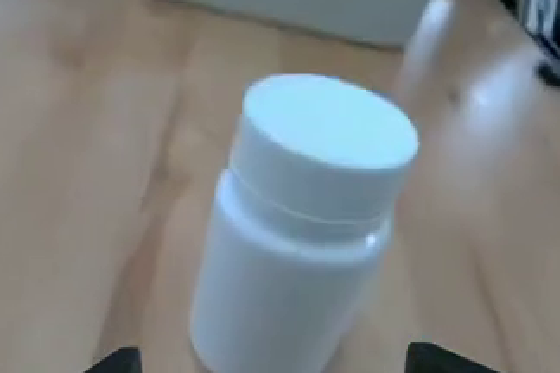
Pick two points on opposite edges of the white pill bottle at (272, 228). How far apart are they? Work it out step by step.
Actual size ≈ 3.7 cm
Edges: (212, 210), (379, 262)
Size in the image = sqrt((379 - 212)^2 + (262 - 210)^2) = 175 px
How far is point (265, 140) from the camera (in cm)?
10.5
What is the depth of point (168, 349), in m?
0.157
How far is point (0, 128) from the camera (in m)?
0.219
